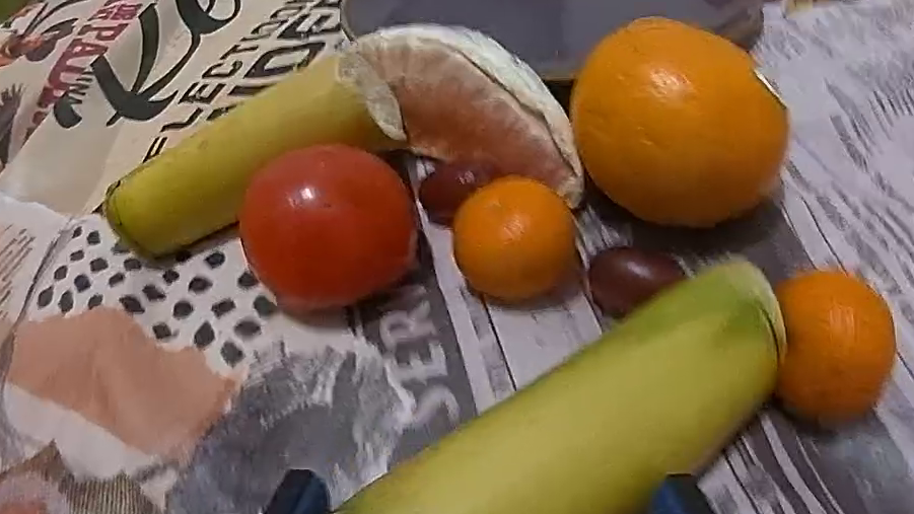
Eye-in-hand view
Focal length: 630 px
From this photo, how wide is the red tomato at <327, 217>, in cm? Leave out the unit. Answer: 4.8
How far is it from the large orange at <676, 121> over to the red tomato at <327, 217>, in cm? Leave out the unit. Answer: 9.4
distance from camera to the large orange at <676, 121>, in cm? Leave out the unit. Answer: 15.2
